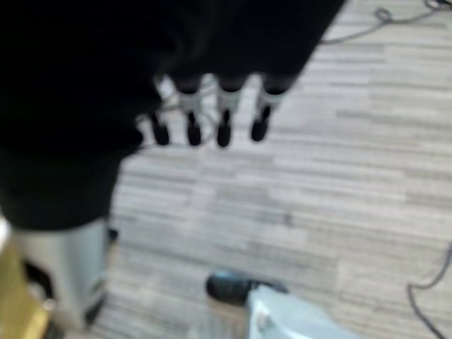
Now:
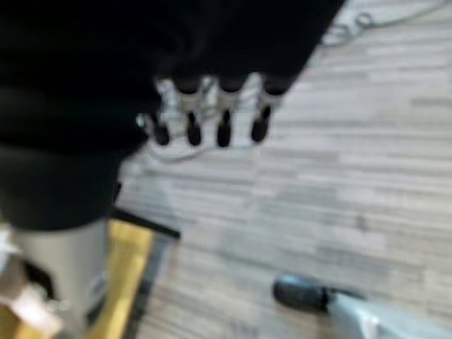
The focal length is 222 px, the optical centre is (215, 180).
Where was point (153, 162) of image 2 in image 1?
hidden
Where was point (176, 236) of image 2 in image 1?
[114, 234]
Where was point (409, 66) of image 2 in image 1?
[338, 82]
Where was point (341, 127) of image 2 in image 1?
[277, 132]
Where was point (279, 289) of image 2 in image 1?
[211, 284]
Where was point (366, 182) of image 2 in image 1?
[295, 183]
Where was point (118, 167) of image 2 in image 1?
on the gripper
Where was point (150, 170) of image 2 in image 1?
hidden
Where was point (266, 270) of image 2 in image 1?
[202, 266]
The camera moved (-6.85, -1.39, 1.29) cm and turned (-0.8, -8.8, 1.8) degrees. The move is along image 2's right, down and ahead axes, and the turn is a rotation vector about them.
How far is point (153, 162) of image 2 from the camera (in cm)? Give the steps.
Same point in image 1: hidden, so can't triangulate
Estimated depth ≈ 84.4 cm
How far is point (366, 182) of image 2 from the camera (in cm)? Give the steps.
Same point in image 1: (295, 183)
Lens distortion: small
Corrected for the turn = (295, 183) rotated by (0.8, 8.8, -1.8) degrees = (336, 177)
Parallax in x = 336 - 366 = -30 px
Pixels from centre = 336 - 215 = 121 px
Depth = (focal length * move right - pixels from centre * move ahead) / parallax = (222 * (-6.85) - 121 * 1.29) / (-30) = (-1520.7 - 156.09) / (-30) = -1676.79 / (-30) = 55.9 cm
